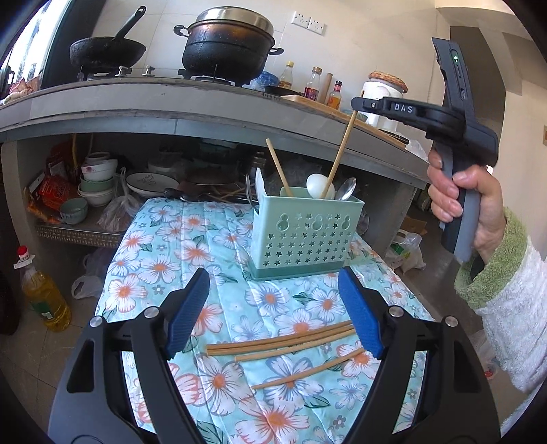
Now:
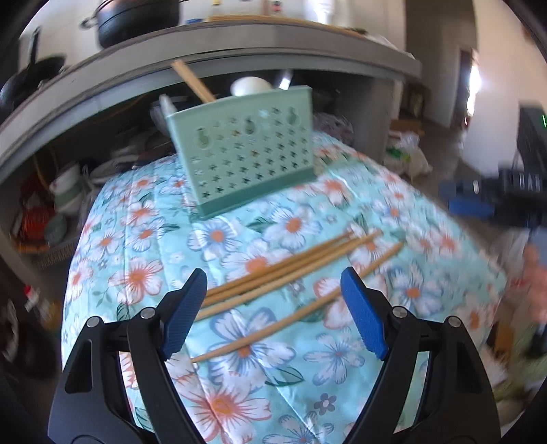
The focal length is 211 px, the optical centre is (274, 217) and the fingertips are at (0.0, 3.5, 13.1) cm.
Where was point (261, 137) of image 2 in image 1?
[320, 233]
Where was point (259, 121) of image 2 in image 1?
[324, 221]
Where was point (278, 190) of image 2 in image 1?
[316, 274]
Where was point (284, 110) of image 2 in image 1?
[343, 217]
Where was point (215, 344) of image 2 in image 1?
[271, 378]
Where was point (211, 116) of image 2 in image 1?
[295, 208]
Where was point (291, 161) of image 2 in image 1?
[331, 254]
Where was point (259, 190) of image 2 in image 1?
[303, 270]
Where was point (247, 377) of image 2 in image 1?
[293, 401]
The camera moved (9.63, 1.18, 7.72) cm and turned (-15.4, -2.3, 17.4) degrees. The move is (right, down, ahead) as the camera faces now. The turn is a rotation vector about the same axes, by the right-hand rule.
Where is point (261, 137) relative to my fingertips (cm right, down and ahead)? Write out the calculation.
In image 1: (320, 233)
Lens distortion: small
With the camera's turn undone = (320, 233) rotated by (15.4, 2.3, -17.4) degrees = (324, 160)
Disparity in x = 324 − 261 = 63 px
Pixels from centre = 324 − 274 = 50 px
Depth = (focal length × move right − pixels from centre × move ahead) / disparity = (211 × 9.63 − 50 × 7.72) / 63 = (2031.93 − 386) / 63 = 1645.93 / 63 = 26.1 cm
Right of the camera ≈ -1.8 cm
Down from the camera ≈ -10.4 cm
From the fingertips = (right, down, depth) − fingertips = (-1.8, -10.4, 26.1) − (0.0, 3.5, 13.1) = (-1.8, -13.9, 13.0) cm
Is that point where the fingertips would close? no
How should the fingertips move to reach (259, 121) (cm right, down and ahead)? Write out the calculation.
In image 1: (324, 221)
Lens distortion: small
With the camera's turn undone = (324, 221) rotated by (15.4, 2.3, -17.4) degrees = (325, 146)
Disparity in x = 325 − 259 = 66 px
Pixels from centre = 325 − 274 = 51 px
Depth = (focal length × move right − pixels from centre × move ahead) / disparity = (211 × 9.63 − 51 × 7.72) / 66 = (2031.93 − 393.72) / 66 = 1638.21 / 66 = 24.8 cm
Right of the camera ≈ -2.0 cm
Down from the camera ≈ -12.2 cm
From the fingertips = (right, down, depth) − fingertips = (-2.0, -12.2, 24.8) − (0.0, 3.5, 13.1) = (-2.0, -15.7, 11.7) cm
Is that point where the fingertips would close? no
